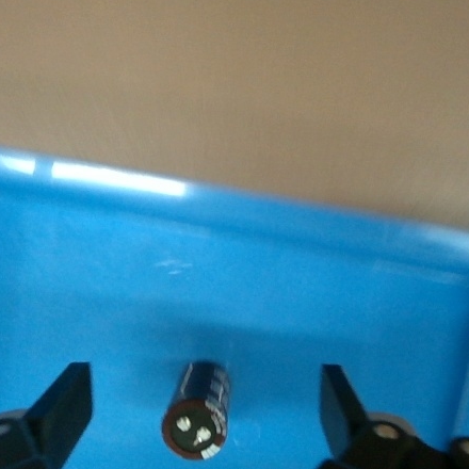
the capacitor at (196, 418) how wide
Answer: Roughly 1.0 in.
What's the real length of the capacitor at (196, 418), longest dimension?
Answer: Roughly 2.0 in.
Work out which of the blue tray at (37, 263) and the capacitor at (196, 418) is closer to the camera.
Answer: The capacitor.
